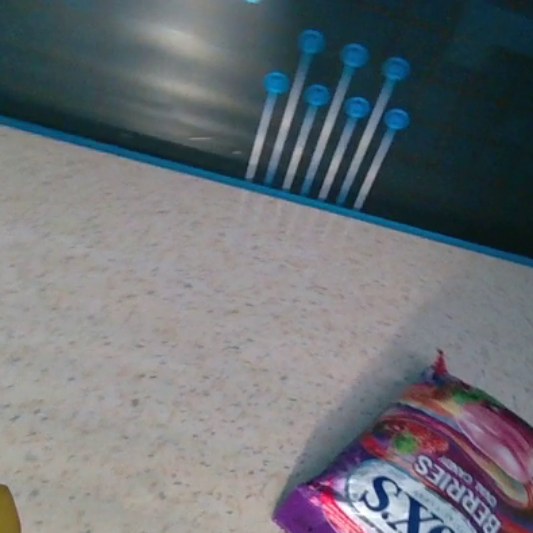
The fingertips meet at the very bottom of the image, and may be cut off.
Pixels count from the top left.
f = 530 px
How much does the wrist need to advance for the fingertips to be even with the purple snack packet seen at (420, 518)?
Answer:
12.0 centimetres
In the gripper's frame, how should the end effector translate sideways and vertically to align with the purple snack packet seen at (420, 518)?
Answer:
7.2 centimetres right; 13.1 centimetres down
